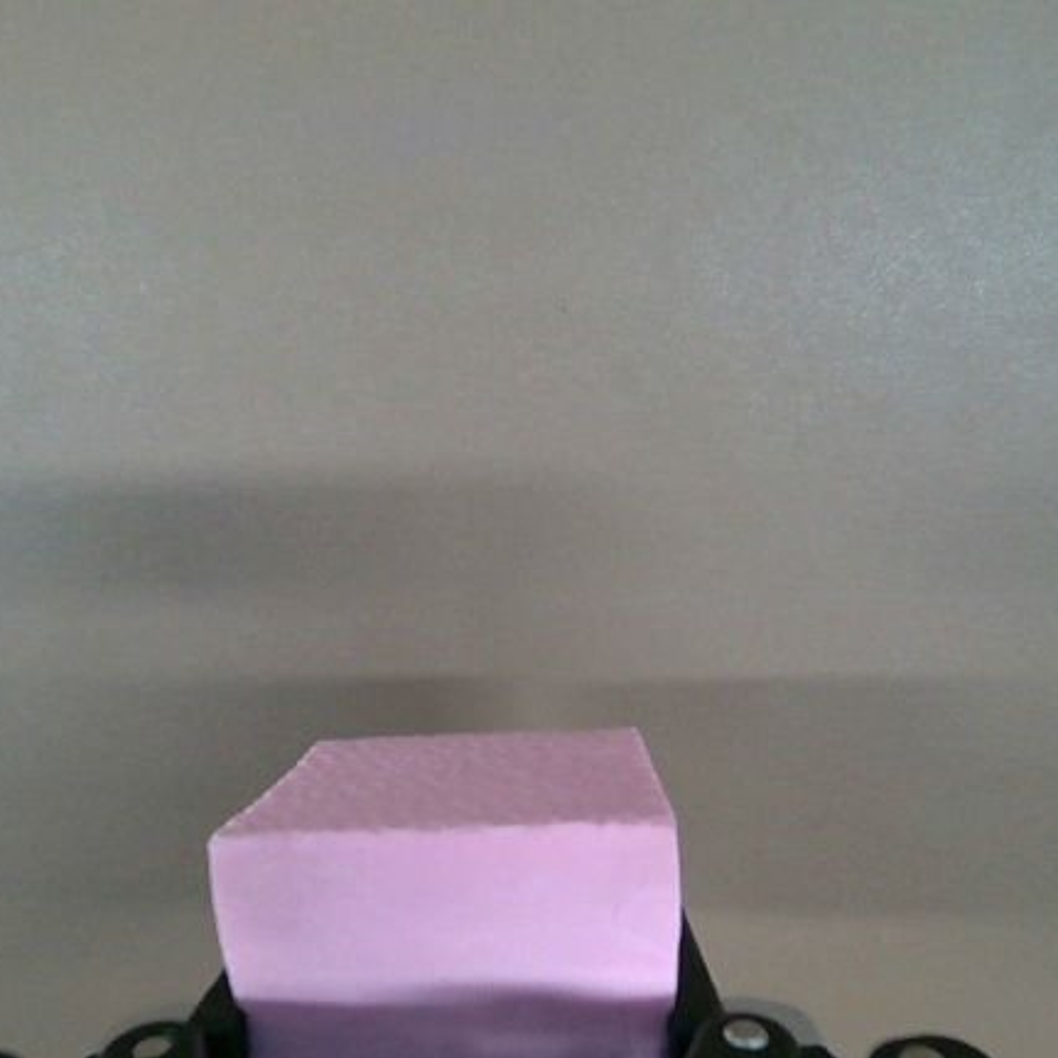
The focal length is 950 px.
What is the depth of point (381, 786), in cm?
14.1
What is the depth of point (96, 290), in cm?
24.1
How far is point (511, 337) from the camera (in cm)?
23.7
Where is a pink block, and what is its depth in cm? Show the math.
Position in the image: (447, 909)
Opposite edges: (228, 966), (677, 951)
Size in pixels = √((677 - 228)² + (966 - 951)²) = 449 px
Physical size ≈ 5.7 cm
Depth = focal length × physical size / size in pixels = 950 × 5.7 / 449 = 12.1 cm
